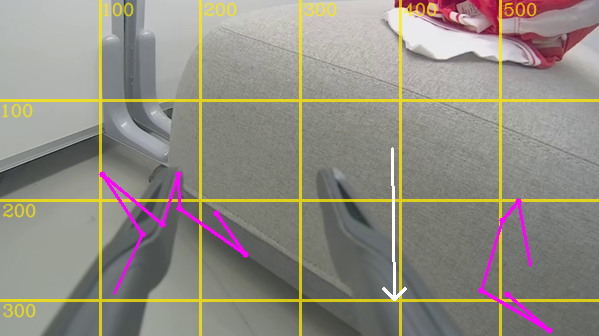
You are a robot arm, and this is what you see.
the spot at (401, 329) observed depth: 5.8 centimetres.
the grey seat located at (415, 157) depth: 31.5 centimetres.
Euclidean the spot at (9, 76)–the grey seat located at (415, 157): 53.0 centimetres.
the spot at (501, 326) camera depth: 32.3 centimetres.
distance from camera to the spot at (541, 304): 30.1 centimetres.
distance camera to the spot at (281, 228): 41.3 centimetres.
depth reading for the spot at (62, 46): 49.8 centimetres.
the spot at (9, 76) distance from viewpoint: 44.8 centimetres.
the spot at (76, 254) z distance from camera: 48.7 centimetres.
